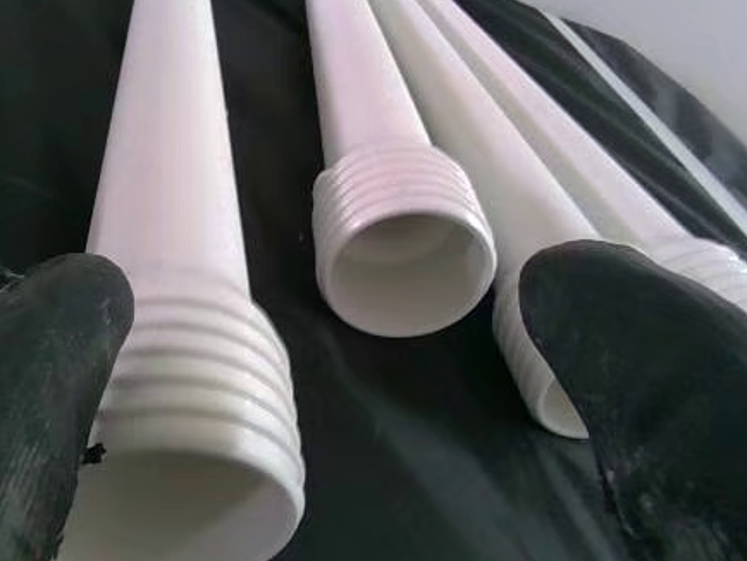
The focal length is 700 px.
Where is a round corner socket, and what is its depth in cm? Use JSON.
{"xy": [372, 215], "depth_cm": 20.0}
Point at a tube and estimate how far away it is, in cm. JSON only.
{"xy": [613, 200], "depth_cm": 23.5}
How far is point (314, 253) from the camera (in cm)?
23.8
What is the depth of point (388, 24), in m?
0.348
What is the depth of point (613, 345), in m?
0.080
